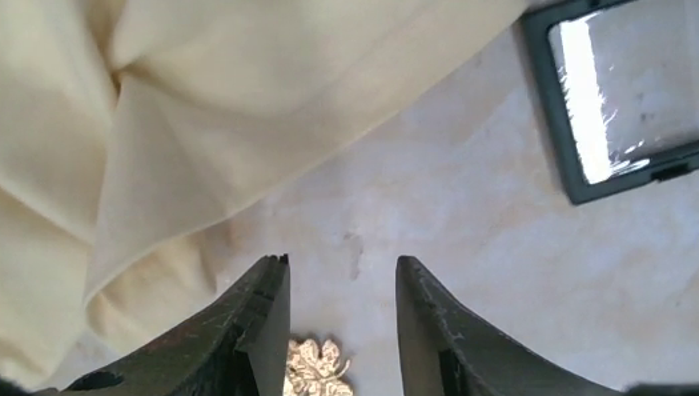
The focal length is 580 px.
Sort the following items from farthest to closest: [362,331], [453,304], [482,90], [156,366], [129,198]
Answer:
1. [362,331]
2. [482,90]
3. [129,198]
4. [453,304]
5. [156,366]

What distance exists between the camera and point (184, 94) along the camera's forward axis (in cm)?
20.6

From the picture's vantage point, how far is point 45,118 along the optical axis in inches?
8.26

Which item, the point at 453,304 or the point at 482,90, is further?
the point at 482,90

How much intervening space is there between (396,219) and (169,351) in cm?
14.5

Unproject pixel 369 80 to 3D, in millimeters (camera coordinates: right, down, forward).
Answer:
(7, -41, 201)

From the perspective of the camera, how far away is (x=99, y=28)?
0.190 m

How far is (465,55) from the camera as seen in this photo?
19.4 centimetres

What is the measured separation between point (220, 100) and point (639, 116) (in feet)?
0.490

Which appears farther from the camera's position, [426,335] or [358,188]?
[358,188]

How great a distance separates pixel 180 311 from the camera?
20.1cm

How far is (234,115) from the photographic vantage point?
207mm

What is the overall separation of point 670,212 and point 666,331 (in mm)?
50

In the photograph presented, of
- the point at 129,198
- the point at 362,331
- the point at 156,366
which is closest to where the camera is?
the point at 156,366

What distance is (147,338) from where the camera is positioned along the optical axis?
0.656ft

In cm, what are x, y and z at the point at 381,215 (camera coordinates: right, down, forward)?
(1.2, 0.7, 22.2)

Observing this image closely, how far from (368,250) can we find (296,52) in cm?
8.0

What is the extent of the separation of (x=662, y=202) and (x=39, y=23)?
234 mm

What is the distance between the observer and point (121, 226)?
0.593 feet

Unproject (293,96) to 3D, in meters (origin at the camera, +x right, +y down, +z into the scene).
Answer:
(-0.020, -0.036, 0.206)

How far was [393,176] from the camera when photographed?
8.51 inches

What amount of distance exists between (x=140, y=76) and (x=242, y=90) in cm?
3.6
